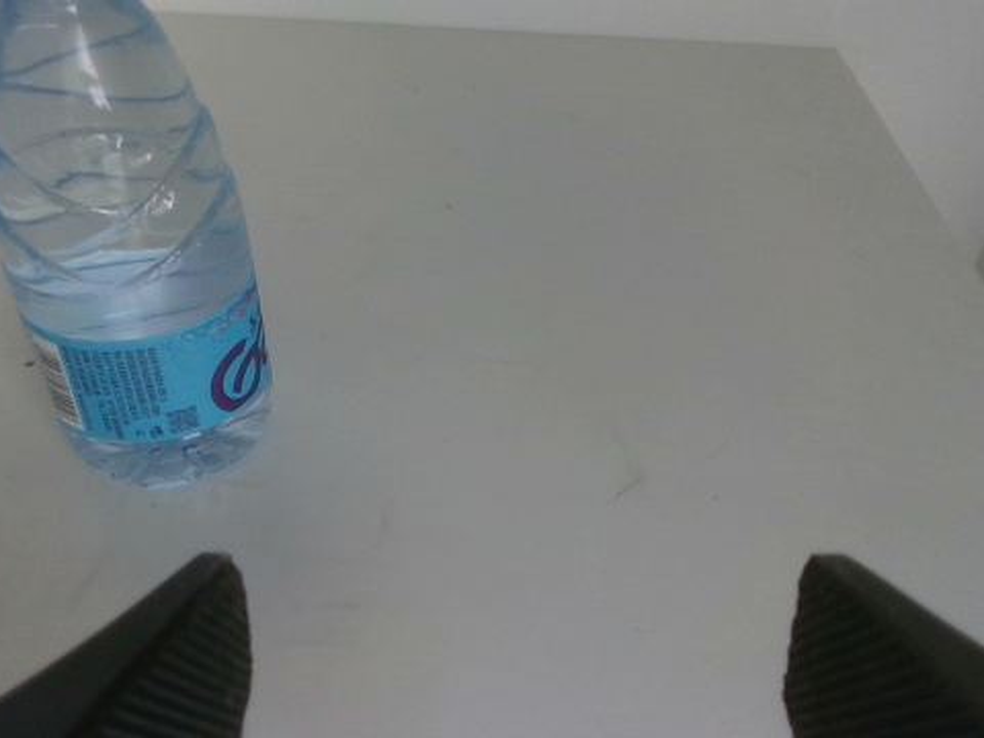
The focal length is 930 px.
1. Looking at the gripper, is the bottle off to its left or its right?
left
